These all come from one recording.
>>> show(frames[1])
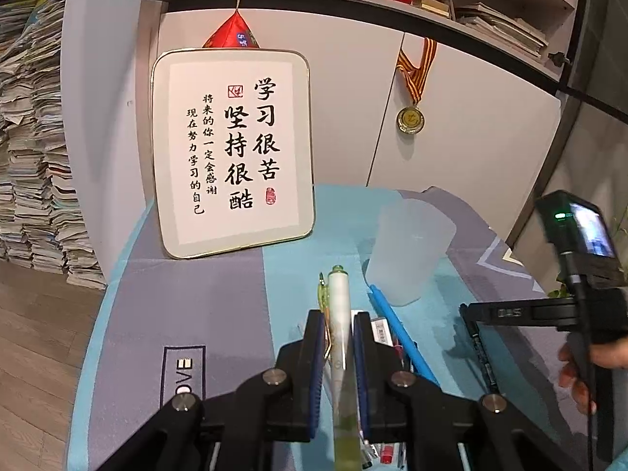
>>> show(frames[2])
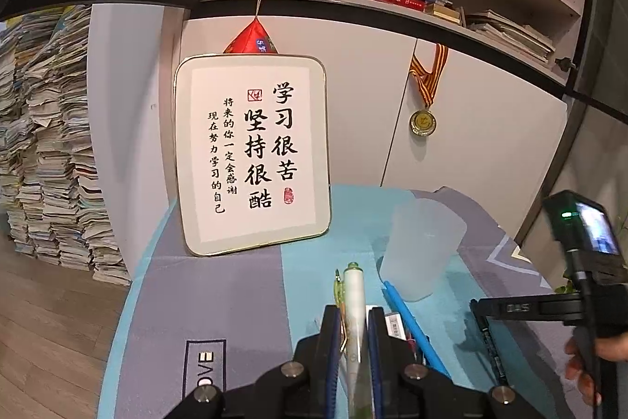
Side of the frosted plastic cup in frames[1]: right.
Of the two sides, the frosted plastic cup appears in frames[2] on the right.
